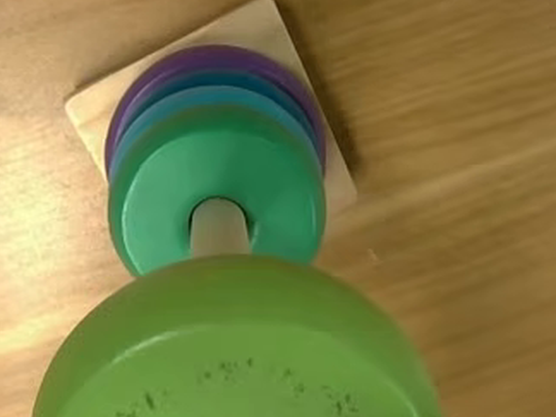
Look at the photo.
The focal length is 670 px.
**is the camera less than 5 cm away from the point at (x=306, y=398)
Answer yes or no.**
no

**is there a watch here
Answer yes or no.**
no

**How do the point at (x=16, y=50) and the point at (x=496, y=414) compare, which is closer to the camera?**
the point at (x=16, y=50)

